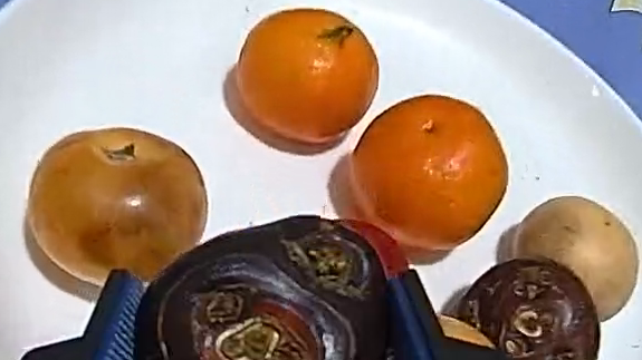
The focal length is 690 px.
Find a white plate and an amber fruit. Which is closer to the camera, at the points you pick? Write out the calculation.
White plate: pixel (161, 11), depth: about 24.5 cm
Amber fruit: pixel (116, 206), depth: about 15.3 cm
Depths: 15.3 < 24.5
Answer: amber fruit
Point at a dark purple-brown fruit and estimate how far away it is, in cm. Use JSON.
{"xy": [269, 346], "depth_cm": 10.0}
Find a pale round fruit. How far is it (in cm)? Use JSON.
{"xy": [580, 251], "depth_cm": 19.0}
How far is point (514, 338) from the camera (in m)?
0.167
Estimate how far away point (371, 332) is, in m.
0.104
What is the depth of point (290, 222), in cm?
12.0
